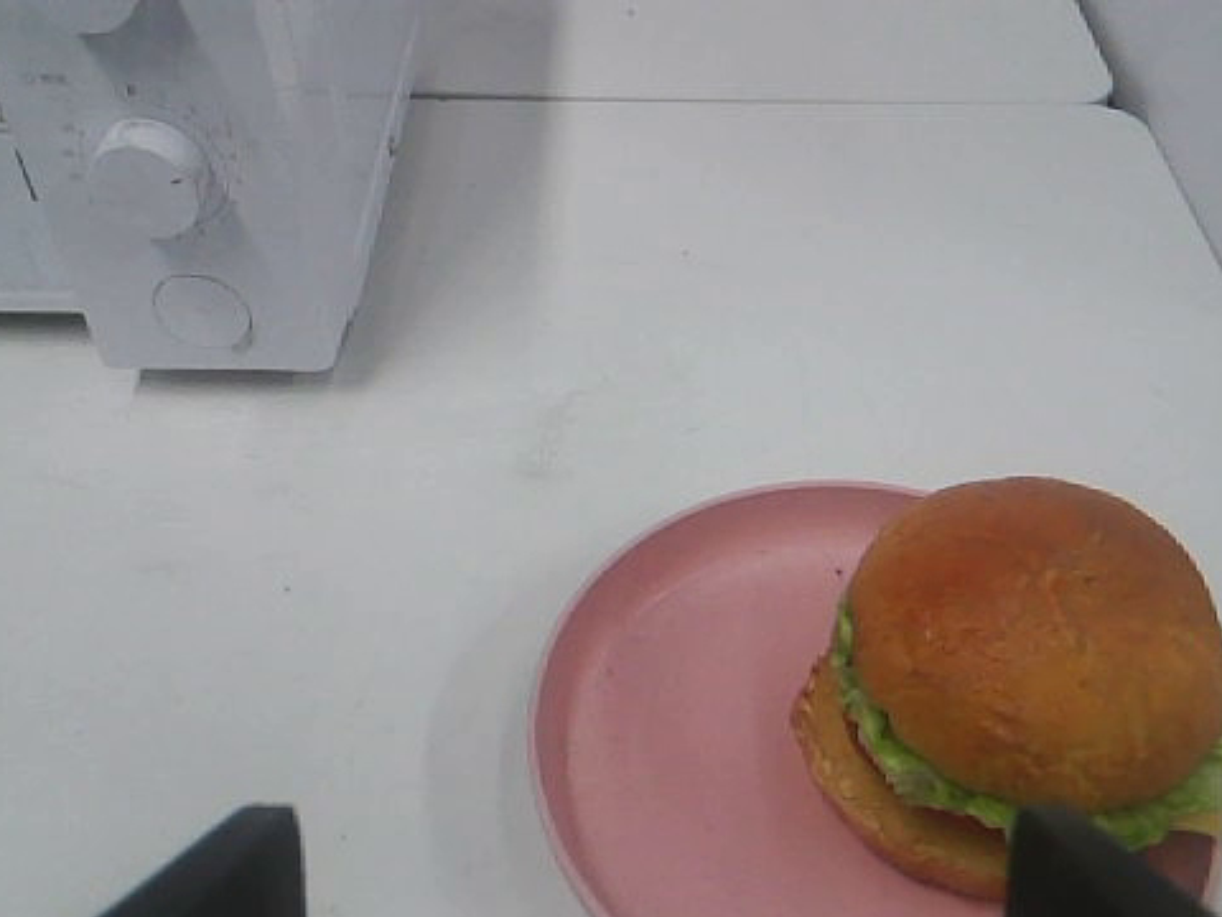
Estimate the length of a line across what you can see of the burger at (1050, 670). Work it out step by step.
True size ≈ 12.3 cm
Edges: (800, 744), (1218, 621)
Size in the image = √((1218 − 800)² + (744 − 621)²) = 436 px
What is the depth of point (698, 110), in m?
0.697
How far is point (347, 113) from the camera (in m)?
0.529
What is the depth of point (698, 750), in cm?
40.7
